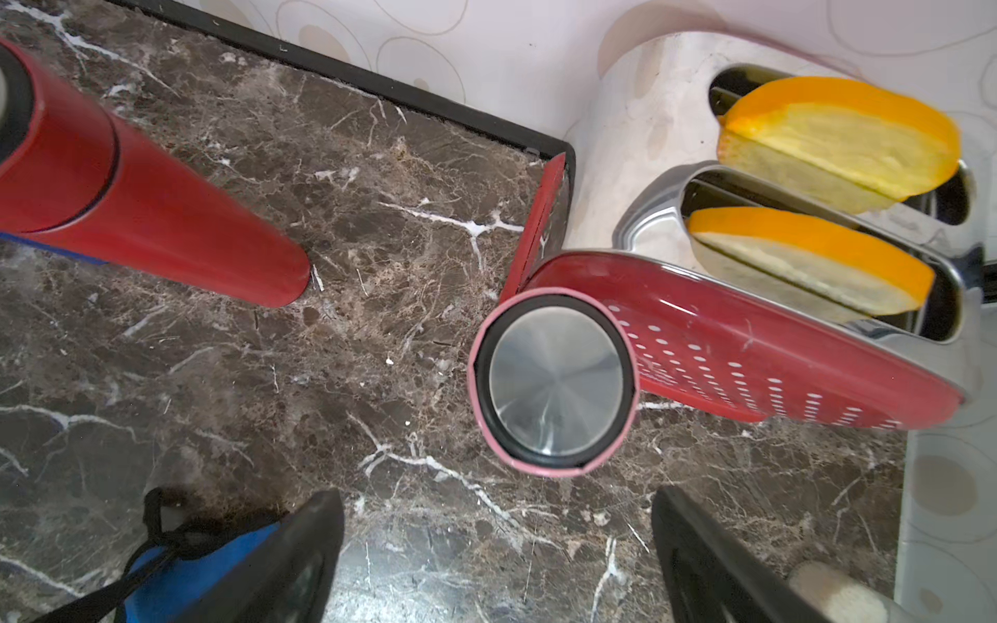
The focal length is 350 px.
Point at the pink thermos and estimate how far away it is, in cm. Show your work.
Position in the image: (553, 377)
Endpoints: (469, 383), (635, 383)
Size in pixels = 635 - 469 = 166 px
True size ~ 6.1 cm
Depth = focal length * true size / size in pixels = 350 * 6.1 / 166 = 12.9 cm
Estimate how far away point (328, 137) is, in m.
0.362
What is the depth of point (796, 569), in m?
0.338
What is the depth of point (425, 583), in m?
0.312
